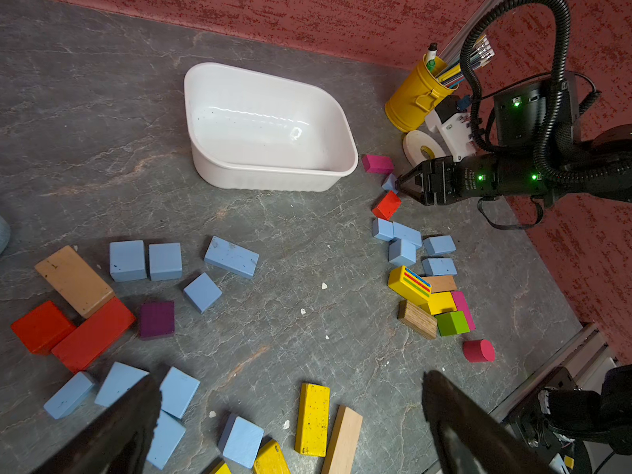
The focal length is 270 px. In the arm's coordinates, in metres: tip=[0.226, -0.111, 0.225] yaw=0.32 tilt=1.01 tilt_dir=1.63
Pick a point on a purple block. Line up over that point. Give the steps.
Purple block: pixel (156, 315)
Where the gripper would land: (211, 386)
Error right in the picture ≈ -0.062 m
Error up in the picture ≈ 0.056 m
Picture right, in the arm's axes = (cos(yaw), sin(yaw)) = (cos(0.32), sin(0.32)) = (0.949, 0.315)
Picture up, in the arm's axes = (-sin(yaw), cos(yaw)) = (-0.315, 0.949)
Move = error right × picture right + error up × picture up = -0.062 × (0.949, 0.315) + 0.056 × (-0.315, 0.949) = (-0.076, 0.034) m
Goal = tip + move = (0.226, -0.111) + (-0.076, 0.034) = (0.150, -0.077) m
Distance to move = √((-0.076)² + 0.034²) = 0.083 m
Lined up before the move (within 0.02 m)? 0.083 ≥ 0.02, so no
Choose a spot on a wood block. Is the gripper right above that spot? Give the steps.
Wood block: pixel (64, 269)
Where the gripper would land: (211, 386)
Error right in the picture ≈ -0.145 m
Error up in the picture ≈ 0.088 m
Picture right, in the arm's axes = (cos(yaw), sin(yaw)) = (cos(0.32), sin(0.32)) = (0.949, 0.315)
Picture up, in the arm's axes = (-sin(yaw), cos(yaw)) = (-0.315, 0.949)
Move = error right × picture right + error up × picture up = -0.145 × (0.949, 0.315) + 0.088 × (-0.315, 0.949) = (-0.165, 0.038) m
Goal = tip + move = (0.226, -0.111) + (-0.165, 0.038) = (0.061, -0.073) m
Distance to move = √((-0.165)² + 0.038²) = 0.169 m
Lined up (within 0.02 m)? 0.169 ≥ 0.02, so no
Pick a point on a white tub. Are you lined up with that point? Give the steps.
White tub: pixel (269, 129)
Where the gripper would land: (211, 386)
Error right in the picture ≈ 0.044 m
Error up in the picture ≈ 0.353 m
Picture right, in the arm's axes = (cos(yaw), sin(yaw)) = (cos(0.32), sin(0.32)) = (0.949, 0.315)
Picture up, in the arm's axes = (-sin(yaw), cos(yaw)) = (-0.315, 0.949)
Move = error right × picture right + error up × picture up = 0.044 × (0.949, 0.315) + 0.353 × (-0.315, 0.949) = (-0.069, 0.349) m
Goal = tip + move = (0.226, -0.111) + (-0.069, 0.349) = (0.157, 0.238) m
Distance to move = √((-0.069)² + 0.349²) = 0.356 m
Lined up (within 0.02 m)? 0.356 ≥ 0.02, so no
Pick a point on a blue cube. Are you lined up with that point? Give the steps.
Blue cube: pixel (164, 252)
Where the gripper would land: (211, 386)
Error right in the picture ≈ -0.068 m
Error up in the picture ≈ 0.116 m
Picture right, in the arm's axes = (cos(yaw), sin(yaw)) = (cos(0.32), sin(0.32)) = (0.949, 0.315)
Picture up, in the arm's axes = (-sin(yaw), cos(yaw)) = (-0.315, 0.949)
Move = error right × picture right + error up × picture up = -0.068 × (0.949, 0.315) + 0.116 × (-0.315, 0.949) = (-0.101, 0.089) m
Goal = tip + move = (0.226, -0.111) + (-0.101, 0.089) = (0.125, -0.022) m
Distance to move = √((-0.101)² + 0.089²) = 0.135 m
Lined up (within 0.02 m)? 0.135 ≥ 0.02, so no
